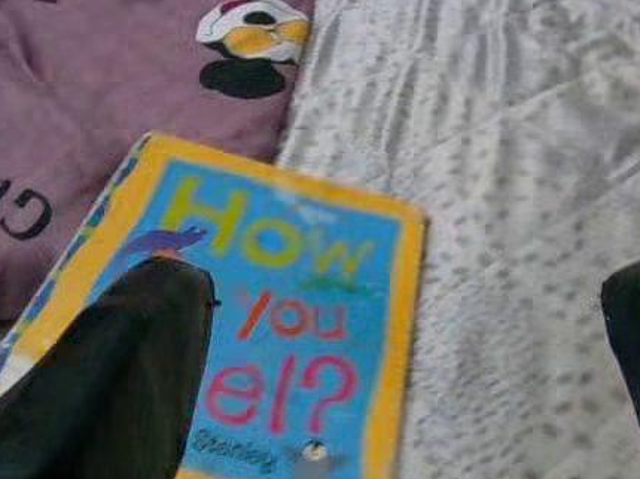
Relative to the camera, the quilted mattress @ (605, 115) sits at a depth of 15.9in.
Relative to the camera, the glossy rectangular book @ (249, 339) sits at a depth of 10.8in.
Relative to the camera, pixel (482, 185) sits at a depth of 14.4in.
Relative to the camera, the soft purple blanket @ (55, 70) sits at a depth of 17.1in.
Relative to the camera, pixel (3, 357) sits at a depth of 9.9in.
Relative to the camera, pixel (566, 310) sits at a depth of 11.8in.
